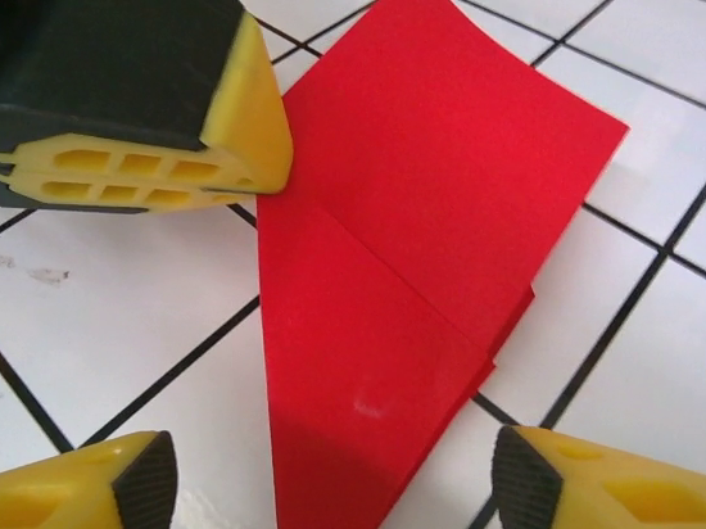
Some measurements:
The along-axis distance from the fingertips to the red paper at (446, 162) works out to 9.3 cm.
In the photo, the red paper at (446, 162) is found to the right of the gripper.
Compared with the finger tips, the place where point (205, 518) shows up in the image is lower.
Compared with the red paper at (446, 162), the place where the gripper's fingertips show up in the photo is lower.
